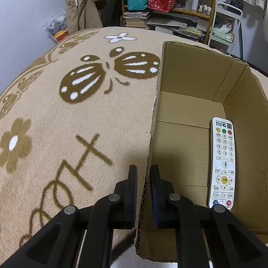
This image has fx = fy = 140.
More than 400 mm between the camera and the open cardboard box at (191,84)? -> Nope
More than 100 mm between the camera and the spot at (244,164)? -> Yep
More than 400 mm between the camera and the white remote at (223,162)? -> Nope
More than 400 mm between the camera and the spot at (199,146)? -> Nope
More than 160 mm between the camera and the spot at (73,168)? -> Yep
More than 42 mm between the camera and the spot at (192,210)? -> Yep
